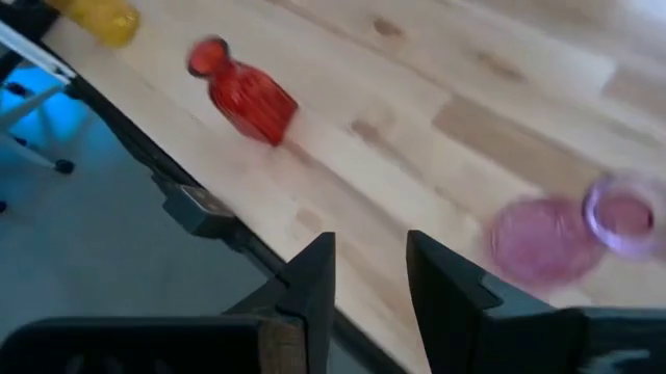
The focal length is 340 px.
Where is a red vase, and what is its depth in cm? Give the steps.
Location: (253, 102)
Endpoints: (194, 48), (284, 131)
Size in the image = √((284 - 194)² + (131 - 48)²) = 122 px
Actual size ≈ 11.2 cm
Distance = focal length × actual size / size in the image = 340 × 11.2 / 122 = 31.2 cm
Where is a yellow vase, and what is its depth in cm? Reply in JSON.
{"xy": [107, 17], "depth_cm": 41.0}
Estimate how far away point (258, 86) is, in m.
0.295
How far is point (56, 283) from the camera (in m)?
1.269
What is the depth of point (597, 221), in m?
0.141
